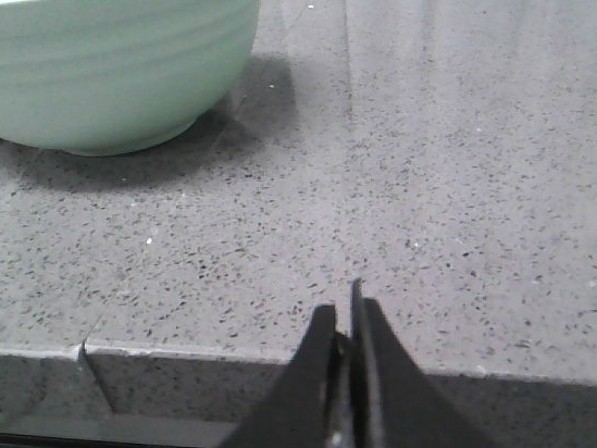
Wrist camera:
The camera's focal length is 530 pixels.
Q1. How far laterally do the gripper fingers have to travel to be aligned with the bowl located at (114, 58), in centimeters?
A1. It comes to 9.9 cm to the left.

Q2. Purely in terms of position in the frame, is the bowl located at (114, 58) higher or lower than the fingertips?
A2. In the frame, the bowl located at (114, 58) appears higher than the fingertips.

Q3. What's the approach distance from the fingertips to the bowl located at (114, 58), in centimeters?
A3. 13.7 cm along the approach axis.

